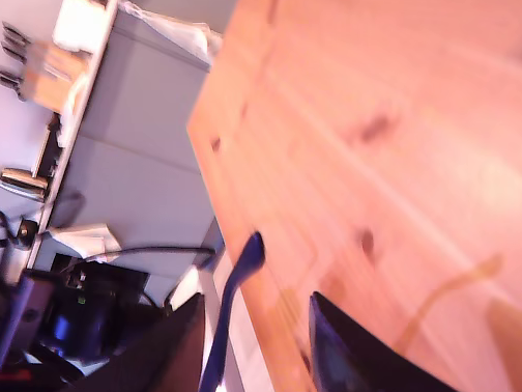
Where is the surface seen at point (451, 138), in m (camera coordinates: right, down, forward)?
(0.110, -0.033, 0.276)

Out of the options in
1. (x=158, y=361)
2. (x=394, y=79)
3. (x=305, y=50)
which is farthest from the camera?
(x=305, y=50)

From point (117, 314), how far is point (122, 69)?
62.14 inches

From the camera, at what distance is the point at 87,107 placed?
1.932 meters

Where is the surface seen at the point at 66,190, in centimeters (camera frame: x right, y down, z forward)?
(-86.9, -2.5, 207.3)

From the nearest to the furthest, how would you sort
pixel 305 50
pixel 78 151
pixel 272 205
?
pixel 272 205, pixel 305 50, pixel 78 151

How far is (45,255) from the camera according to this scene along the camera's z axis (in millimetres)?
2273

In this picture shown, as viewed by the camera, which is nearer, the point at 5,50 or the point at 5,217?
the point at 5,50

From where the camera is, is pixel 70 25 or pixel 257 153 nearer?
pixel 257 153

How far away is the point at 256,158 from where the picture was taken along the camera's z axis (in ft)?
1.732

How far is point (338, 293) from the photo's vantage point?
1.068ft

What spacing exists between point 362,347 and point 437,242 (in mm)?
181

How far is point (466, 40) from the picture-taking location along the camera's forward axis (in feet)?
0.945

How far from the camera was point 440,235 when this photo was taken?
261 mm

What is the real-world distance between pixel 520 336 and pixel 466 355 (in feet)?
0.095

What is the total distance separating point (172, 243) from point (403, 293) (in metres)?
2.109

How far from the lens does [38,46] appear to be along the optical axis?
210.0cm

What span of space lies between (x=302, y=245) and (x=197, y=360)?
0.275m

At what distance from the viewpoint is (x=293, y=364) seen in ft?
1.140

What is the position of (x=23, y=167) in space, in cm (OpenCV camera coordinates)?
(-117.6, -14.1, 230.6)

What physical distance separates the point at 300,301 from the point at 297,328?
0.021 meters

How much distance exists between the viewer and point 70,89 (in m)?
2.164
